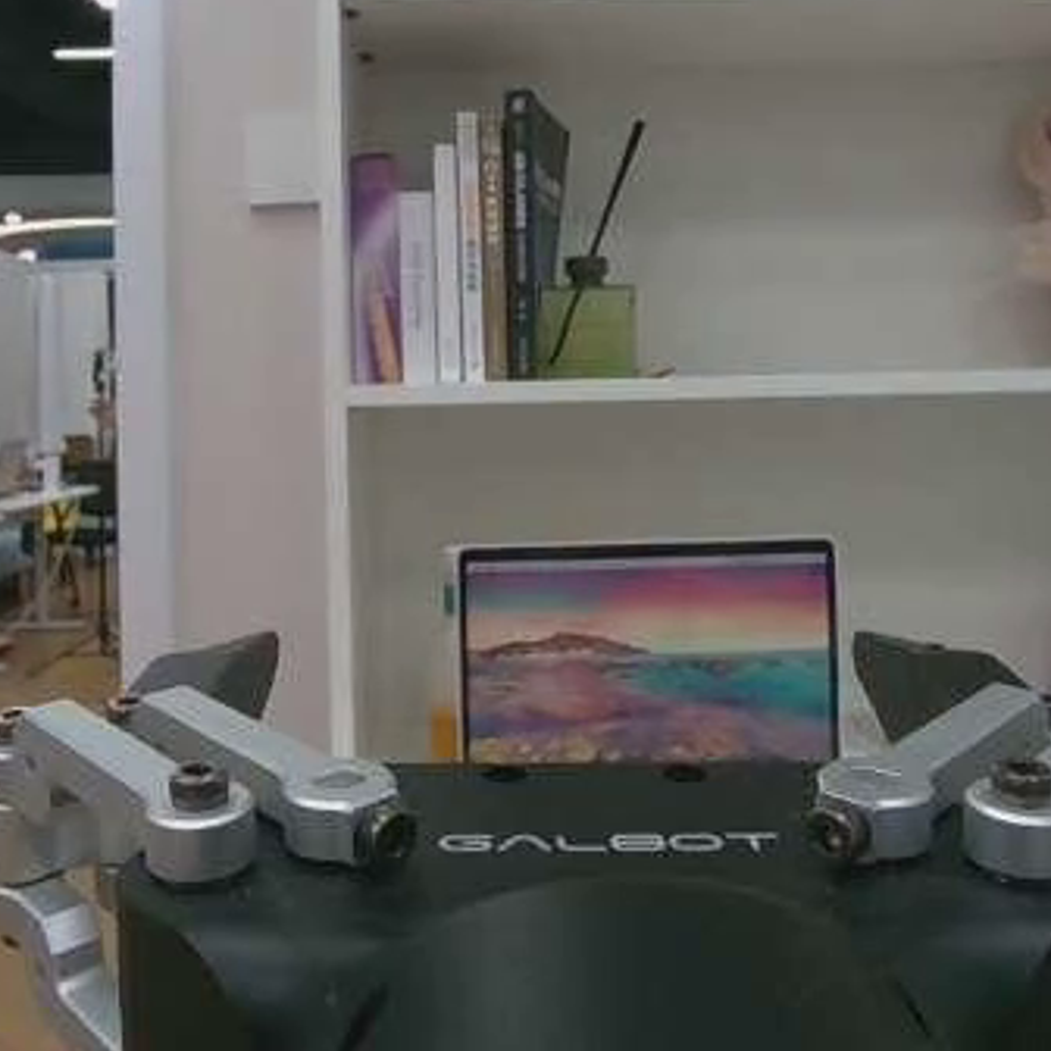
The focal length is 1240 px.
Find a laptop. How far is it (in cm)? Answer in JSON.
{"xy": [602, 652], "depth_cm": 96.2}
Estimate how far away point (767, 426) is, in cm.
126.9
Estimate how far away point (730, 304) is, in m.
1.272
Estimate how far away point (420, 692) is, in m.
1.258
